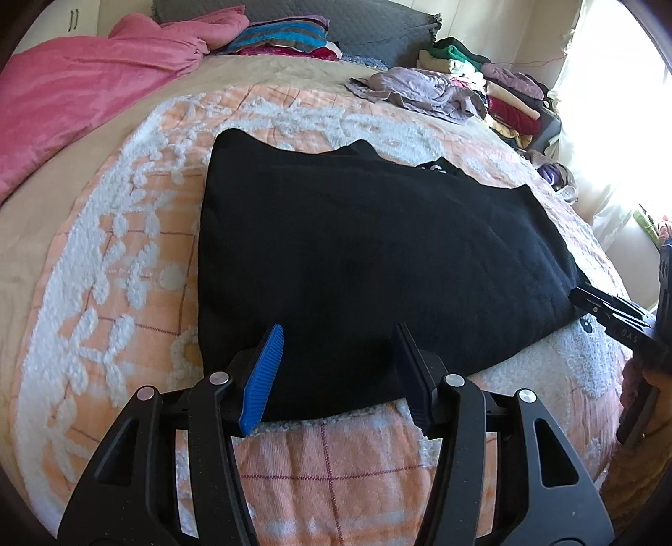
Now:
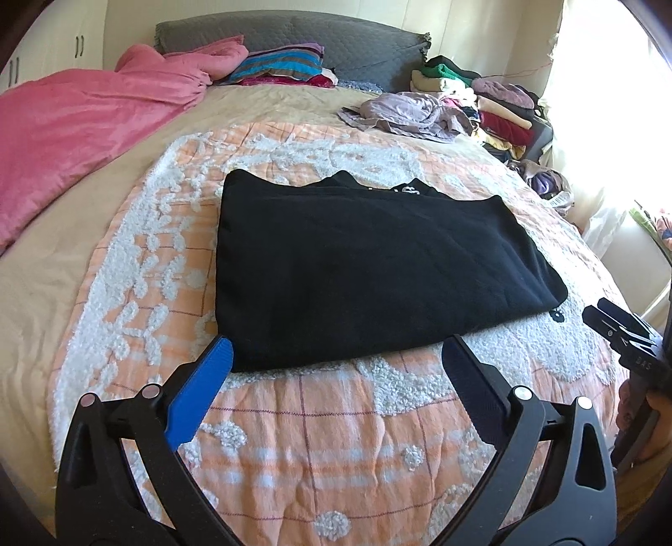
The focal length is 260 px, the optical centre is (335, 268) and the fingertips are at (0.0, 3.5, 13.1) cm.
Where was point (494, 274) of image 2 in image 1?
[538, 277]
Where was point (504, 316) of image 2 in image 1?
[549, 329]
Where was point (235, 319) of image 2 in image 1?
[226, 340]
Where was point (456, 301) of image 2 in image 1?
[507, 311]
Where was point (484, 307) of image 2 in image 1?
[534, 318]
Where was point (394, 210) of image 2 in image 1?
[424, 191]
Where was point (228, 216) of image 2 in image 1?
[217, 190]
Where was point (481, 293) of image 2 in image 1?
[531, 301]
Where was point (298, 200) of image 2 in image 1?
[308, 171]
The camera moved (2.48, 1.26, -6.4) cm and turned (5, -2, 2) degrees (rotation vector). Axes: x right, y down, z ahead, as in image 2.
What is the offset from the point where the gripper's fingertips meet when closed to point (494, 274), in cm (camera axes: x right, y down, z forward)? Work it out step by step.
In image 1: (538, 277)
Lens distortion: too large to triangulate
Depth ≈ 24.0 cm
Right of the camera ≈ 17.1 cm
Down from the camera ≈ 0.7 cm
Offset = (right, down, depth) - fingertips = (17.1, 0.7, 24.0) - (0.0, 3.5, 13.1) = (17.1, -2.8, 10.9) cm
Between the fingers? no
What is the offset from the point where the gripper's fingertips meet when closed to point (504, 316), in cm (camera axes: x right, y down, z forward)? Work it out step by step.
In image 1: (549, 329)
Lens distortion: too large to triangulate
Depth ≈ 21.5 cm
Right of the camera ≈ 16.8 cm
Down from the camera ≈ 4.9 cm
Offset = (right, down, depth) - fingertips = (16.8, 4.9, 21.5) - (0.0, 3.5, 13.1) = (16.8, 1.4, 8.4) cm
Between the fingers? no
